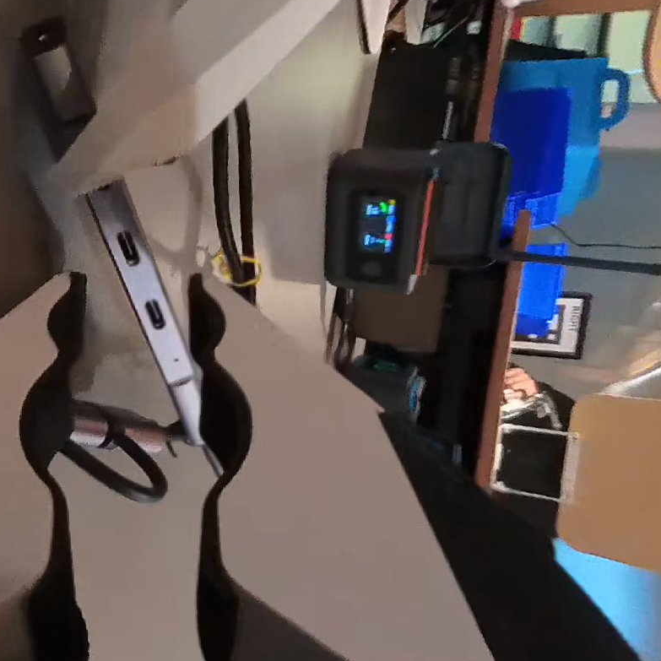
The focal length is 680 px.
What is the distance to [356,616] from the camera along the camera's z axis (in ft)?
0.23

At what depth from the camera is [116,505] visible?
0.19 m

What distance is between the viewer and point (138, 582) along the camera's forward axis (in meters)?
0.21

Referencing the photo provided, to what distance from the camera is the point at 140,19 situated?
16.4 centimetres

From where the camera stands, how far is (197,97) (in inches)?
4.16

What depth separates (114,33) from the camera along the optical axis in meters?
0.15
